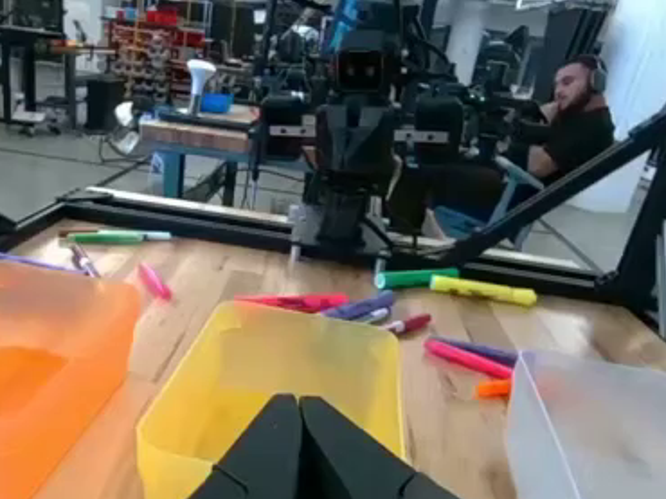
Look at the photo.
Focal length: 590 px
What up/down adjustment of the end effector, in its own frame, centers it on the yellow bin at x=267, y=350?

4.2 inches down.

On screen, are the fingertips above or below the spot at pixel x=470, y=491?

Above.

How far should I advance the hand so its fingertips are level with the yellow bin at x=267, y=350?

Approximately 11.8 inches.

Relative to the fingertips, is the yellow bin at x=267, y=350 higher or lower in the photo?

Higher.

